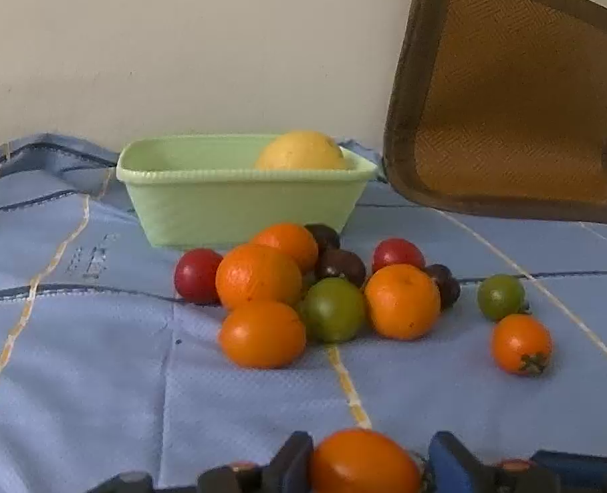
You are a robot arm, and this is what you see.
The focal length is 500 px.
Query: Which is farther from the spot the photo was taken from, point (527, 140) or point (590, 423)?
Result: point (527, 140)
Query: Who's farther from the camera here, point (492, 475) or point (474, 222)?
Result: point (474, 222)
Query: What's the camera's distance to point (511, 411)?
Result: 185mm
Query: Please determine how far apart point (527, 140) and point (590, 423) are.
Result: 468mm
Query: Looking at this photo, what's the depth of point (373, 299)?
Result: 226mm
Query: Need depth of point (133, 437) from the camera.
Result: 161mm
